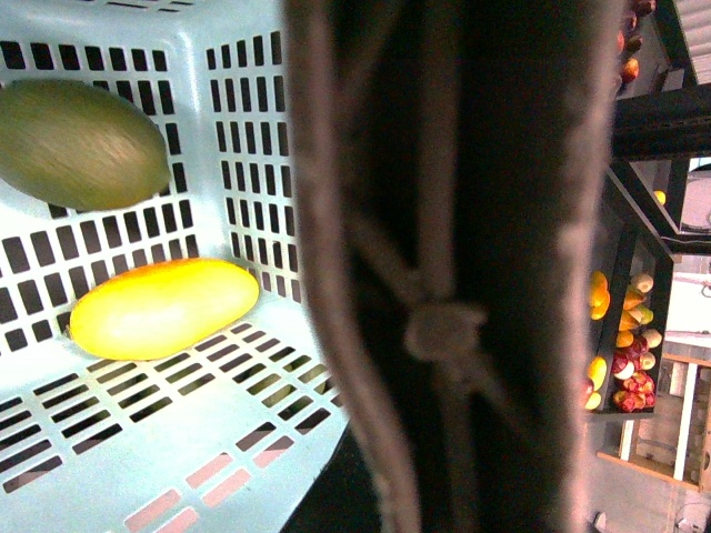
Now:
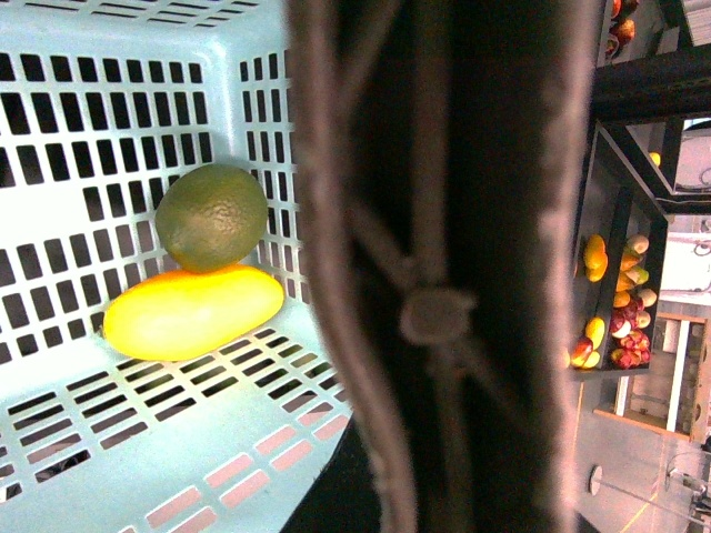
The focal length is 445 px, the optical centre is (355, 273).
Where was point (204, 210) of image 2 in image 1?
moved
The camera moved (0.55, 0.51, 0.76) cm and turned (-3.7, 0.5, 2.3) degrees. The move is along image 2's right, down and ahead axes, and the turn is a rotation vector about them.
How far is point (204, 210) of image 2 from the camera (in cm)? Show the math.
In image 1: it moved, so can't triangulate
Estimated depth ≈ 27.3 cm
